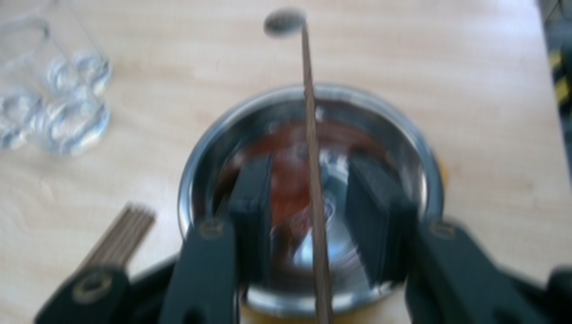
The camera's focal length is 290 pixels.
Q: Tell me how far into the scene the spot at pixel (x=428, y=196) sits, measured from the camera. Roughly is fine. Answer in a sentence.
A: In this image, the depth of the spot at pixel (x=428, y=196) is roughly 14cm.
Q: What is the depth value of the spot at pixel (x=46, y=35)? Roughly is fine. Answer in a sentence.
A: In this image, the depth of the spot at pixel (x=46, y=35) is roughly 21cm.
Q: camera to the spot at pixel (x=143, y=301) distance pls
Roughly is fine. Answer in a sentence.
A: The depth at the spot at pixel (x=143, y=301) is 6cm.
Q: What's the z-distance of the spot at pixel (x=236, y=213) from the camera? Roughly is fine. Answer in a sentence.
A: The spot at pixel (x=236, y=213) is at a depth of 7cm.
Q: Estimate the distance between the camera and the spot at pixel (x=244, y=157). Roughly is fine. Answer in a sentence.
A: In this image, the depth of the spot at pixel (x=244, y=157) is roughly 19cm.
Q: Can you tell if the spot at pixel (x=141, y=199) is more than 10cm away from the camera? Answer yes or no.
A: yes
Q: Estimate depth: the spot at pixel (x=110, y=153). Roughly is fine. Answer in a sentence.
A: The spot at pixel (x=110, y=153) sits 25cm from the camera.
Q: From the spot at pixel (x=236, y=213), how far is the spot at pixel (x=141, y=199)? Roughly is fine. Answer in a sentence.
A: As the crow flies, the spot at pixel (x=236, y=213) to the spot at pixel (x=141, y=199) is 18cm.
